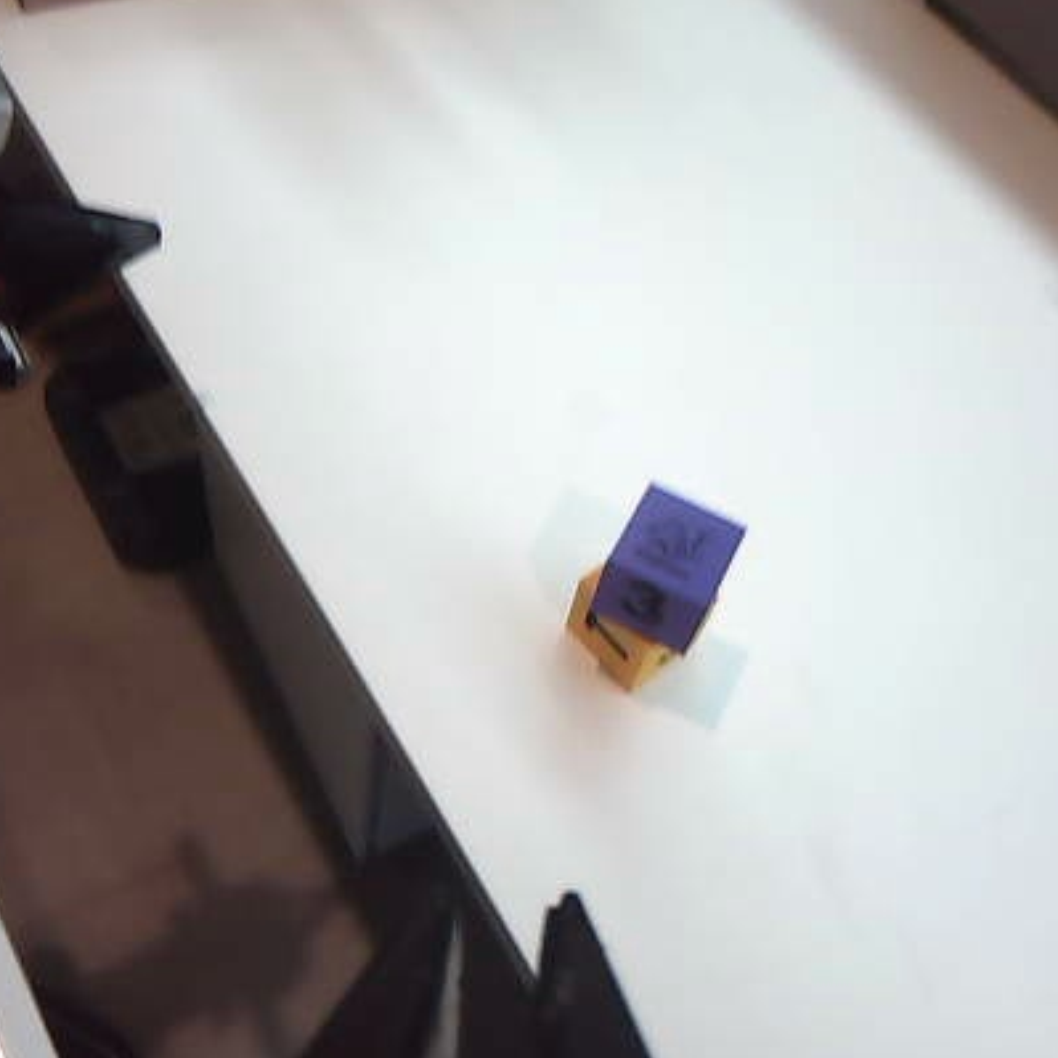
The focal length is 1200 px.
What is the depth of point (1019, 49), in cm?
95.0
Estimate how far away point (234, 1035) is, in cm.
121.2
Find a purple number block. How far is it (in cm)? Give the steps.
Pixel: (661, 579)
Edge pixels: (636, 632), (696, 508)
Size in pixels = √((696 − 636)² + (632 − 508)²) = 138 px
Real size ≈ 6.3 cm
Distance = focal length × real size / size in pixels = 1200 × 6.3 / 138 = 54.8 cm
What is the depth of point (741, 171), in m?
0.85
